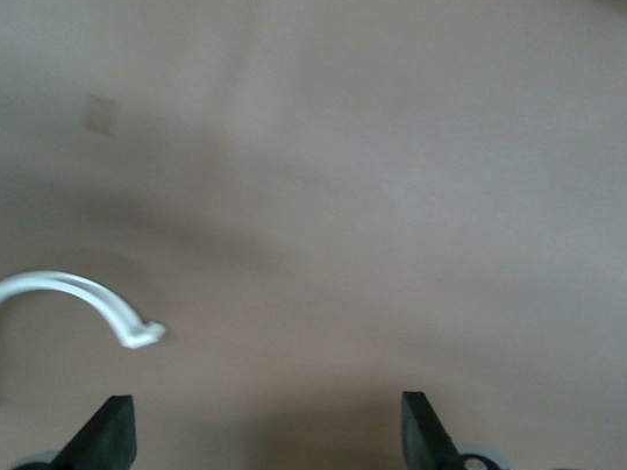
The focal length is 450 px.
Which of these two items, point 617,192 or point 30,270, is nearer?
point 30,270

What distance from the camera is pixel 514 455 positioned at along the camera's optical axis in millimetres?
480

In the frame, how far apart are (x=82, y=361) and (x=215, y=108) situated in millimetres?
264

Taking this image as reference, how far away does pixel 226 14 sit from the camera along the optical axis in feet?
1.209

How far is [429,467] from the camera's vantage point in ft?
0.386

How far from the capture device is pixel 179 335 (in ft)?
1.371

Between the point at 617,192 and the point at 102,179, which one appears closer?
the point at 102,179

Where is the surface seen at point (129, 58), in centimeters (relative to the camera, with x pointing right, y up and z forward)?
(-15.3, 14.7, 36.7)

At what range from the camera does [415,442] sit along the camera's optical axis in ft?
0.434

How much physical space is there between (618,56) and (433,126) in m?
0.178

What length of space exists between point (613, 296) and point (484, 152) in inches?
7.92

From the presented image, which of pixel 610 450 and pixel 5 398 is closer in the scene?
pixel 5 398

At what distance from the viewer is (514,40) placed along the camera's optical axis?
39.6 centimetres

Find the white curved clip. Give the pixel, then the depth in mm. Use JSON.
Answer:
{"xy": [41, 285], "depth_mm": 385}

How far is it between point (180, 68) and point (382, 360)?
1.067 feet

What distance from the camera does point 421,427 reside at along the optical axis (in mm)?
126

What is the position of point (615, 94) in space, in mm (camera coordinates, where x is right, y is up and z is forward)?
(275, 128, 415)

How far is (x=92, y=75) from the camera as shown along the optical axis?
1.202ft
